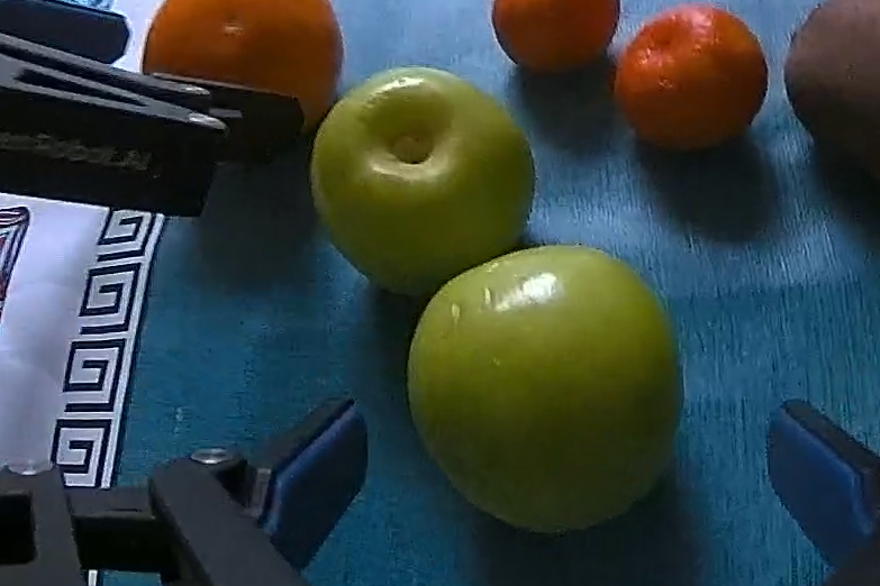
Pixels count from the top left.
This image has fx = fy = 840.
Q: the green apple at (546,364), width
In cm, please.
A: About 5.2 centimeters, judging by the image.
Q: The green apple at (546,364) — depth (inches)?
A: It's about 5.8 inches away.
